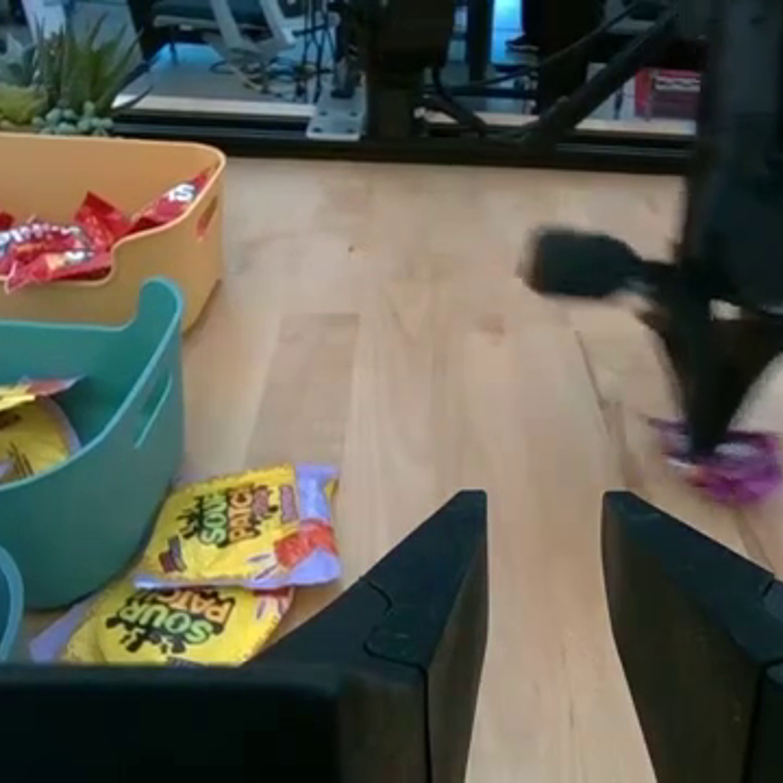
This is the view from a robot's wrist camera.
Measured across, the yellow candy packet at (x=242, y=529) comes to 0.07 metres.
